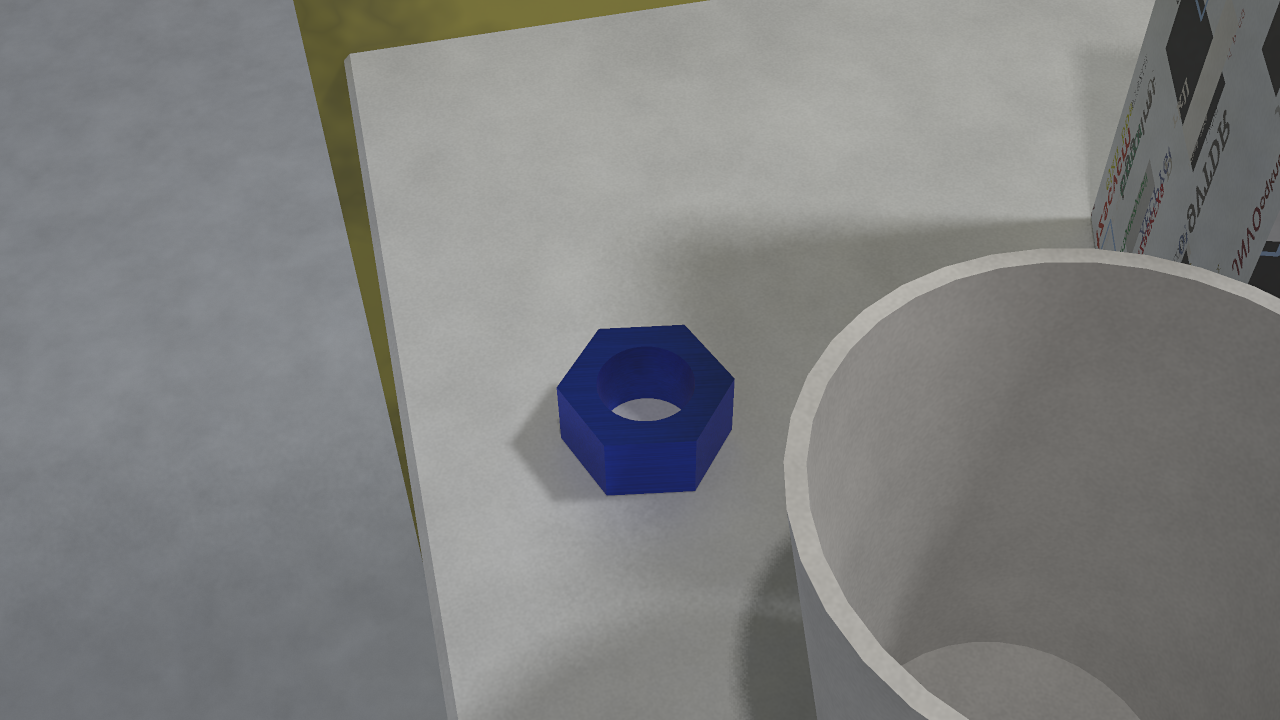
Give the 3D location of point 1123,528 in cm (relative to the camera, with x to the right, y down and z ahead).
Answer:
(8.2, 2.9, 23.8)

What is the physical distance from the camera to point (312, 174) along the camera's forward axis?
5.315ft

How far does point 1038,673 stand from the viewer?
0.854ft

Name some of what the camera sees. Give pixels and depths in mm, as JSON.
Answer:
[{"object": "nut", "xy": [640, 376], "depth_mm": 306}]

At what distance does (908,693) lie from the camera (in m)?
0.163

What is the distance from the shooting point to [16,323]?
57.81 inches

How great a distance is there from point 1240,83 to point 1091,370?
0.061 metres

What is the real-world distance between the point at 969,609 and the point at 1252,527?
0.056 m

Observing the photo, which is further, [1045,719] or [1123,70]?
[1123,70]

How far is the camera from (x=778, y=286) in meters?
0.334

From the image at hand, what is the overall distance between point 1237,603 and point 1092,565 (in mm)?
27

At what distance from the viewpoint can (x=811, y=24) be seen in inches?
15.93

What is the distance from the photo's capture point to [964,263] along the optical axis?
8.26 inches

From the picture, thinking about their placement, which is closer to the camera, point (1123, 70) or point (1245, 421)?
point (1245, 421)

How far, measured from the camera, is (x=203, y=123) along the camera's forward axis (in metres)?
1.685

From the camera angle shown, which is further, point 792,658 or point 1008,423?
point 792,658

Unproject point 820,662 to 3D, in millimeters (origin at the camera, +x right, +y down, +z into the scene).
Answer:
(24, 41, 190)

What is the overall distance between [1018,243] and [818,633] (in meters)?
0.186
